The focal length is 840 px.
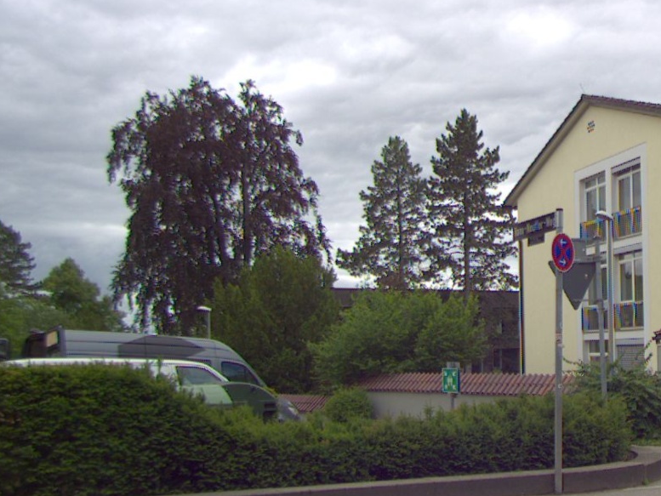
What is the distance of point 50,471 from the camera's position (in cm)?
799

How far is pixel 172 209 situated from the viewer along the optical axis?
4964cm

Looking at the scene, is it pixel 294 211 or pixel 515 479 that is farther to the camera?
pixel 294 211

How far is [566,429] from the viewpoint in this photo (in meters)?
9.48

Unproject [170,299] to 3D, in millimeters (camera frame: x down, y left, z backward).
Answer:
(3403, 10117, -58615)

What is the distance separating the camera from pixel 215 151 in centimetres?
5218

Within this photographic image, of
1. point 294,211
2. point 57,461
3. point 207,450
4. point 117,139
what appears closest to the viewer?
point 57,461

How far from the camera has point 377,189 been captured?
59.5m

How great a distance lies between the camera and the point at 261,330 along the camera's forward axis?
3893 centimetres

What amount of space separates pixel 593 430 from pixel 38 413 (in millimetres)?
6013

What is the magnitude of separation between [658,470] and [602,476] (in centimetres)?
155

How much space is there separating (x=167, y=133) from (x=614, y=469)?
4512 centimetres

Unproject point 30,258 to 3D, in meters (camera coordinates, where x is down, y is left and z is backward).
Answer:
(1.15, 25.42, -81.40)

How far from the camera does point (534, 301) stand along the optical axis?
33.2 metres

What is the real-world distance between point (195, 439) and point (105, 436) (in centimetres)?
85

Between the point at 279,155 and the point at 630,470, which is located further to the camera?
the point at 279,155

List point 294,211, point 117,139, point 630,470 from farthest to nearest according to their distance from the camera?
point 294,211 > point 117,139 > point 630,470

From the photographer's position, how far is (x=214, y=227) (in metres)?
54.0

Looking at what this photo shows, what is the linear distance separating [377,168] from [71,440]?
52.4 m

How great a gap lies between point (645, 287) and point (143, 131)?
118ft

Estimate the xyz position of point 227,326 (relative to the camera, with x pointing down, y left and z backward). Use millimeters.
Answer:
(3439, 4465, -39583)

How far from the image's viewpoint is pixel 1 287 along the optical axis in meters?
66.2
